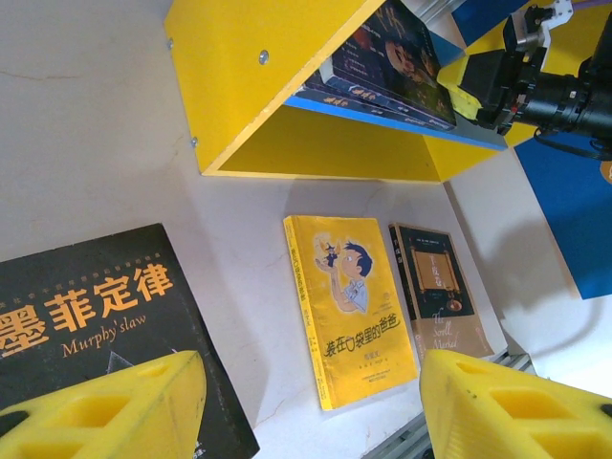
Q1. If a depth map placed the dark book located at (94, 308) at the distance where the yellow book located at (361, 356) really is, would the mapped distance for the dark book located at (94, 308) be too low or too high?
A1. Too high.

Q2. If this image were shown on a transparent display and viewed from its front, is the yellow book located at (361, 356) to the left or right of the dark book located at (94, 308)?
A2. Right.

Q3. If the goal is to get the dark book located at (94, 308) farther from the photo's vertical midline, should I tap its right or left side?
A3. Right.

